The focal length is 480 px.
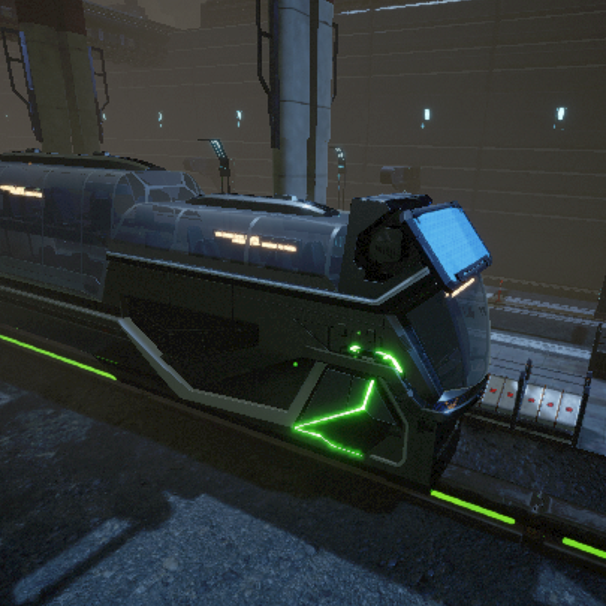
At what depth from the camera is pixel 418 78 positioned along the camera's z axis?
23.3 metres

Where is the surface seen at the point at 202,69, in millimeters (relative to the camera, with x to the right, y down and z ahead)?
(-5806, -13763, 30314)

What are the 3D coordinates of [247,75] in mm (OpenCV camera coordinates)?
(-2988, -12777, 28641)

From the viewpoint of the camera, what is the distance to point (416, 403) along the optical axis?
7.32 metres

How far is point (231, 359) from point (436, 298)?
4190 mm

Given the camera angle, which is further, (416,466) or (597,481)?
(597,481)

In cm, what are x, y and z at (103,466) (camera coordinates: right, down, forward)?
(-425, 356, 1046)

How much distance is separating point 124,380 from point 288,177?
6.82 m

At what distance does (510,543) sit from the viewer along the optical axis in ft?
26.4

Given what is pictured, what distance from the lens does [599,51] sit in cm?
1910

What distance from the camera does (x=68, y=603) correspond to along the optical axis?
23.5ft

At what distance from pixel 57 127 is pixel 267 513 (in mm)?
16371

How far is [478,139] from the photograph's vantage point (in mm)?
22567

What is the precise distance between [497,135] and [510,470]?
57.4 feet

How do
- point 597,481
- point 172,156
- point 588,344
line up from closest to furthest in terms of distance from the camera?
point 597,481, point 588,344, point 172,156

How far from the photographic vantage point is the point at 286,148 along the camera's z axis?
13.1 m

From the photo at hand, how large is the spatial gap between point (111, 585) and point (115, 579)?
12 centimetres

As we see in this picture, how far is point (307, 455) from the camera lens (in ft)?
34.2

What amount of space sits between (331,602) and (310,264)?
6328 mm

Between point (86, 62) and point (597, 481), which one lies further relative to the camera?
point (86, 62)

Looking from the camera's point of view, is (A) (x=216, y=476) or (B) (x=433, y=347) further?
(A) (x=216, y=476)

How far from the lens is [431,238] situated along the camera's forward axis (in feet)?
23.1

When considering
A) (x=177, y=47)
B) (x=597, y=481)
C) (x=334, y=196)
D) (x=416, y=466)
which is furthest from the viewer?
(x=177, y=47)
